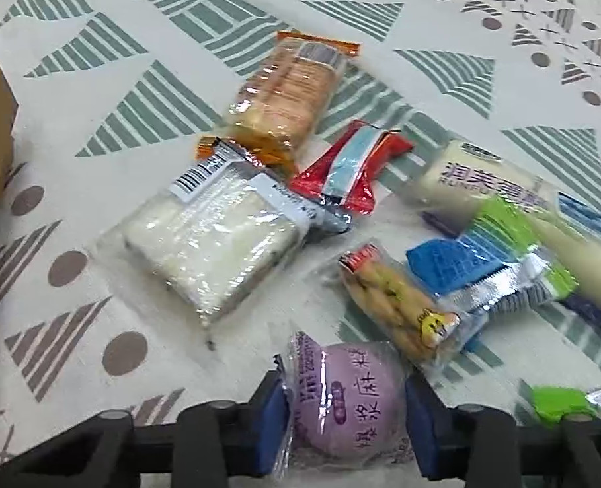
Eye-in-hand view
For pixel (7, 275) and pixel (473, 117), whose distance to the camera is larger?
pixel (473, 117)

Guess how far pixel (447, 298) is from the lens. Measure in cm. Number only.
16.5

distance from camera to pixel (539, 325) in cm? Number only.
18.2

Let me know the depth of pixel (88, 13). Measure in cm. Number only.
28.9

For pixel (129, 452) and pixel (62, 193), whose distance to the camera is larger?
pixel (62, 193)

